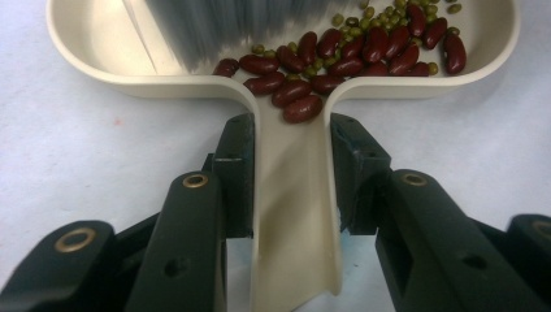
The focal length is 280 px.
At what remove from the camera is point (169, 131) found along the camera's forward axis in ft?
0.369

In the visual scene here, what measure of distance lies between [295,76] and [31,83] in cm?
10.7

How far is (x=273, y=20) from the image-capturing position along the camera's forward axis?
0.111 m

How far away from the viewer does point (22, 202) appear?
0.105 m

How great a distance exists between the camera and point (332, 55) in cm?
10.8

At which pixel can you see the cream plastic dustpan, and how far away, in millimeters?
(295,181), 102 millimeters

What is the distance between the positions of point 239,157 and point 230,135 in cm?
1.4

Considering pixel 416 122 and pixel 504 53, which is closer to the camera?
pixel 504 53

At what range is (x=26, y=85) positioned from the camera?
0.114 m

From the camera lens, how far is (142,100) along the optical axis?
114 mm

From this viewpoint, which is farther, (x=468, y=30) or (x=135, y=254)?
(x=468, y=30)

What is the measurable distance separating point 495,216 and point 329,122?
78mm

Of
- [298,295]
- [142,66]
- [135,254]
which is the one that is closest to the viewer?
[135,254]

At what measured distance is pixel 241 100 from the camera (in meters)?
0.098

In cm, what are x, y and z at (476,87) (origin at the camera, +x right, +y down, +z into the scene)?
(8.6, -2.9, 12.0)

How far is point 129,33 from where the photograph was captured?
0.116 metres

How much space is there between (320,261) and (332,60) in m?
0.074

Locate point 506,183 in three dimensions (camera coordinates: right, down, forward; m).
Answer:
(0.093, 0.011, 0.113)
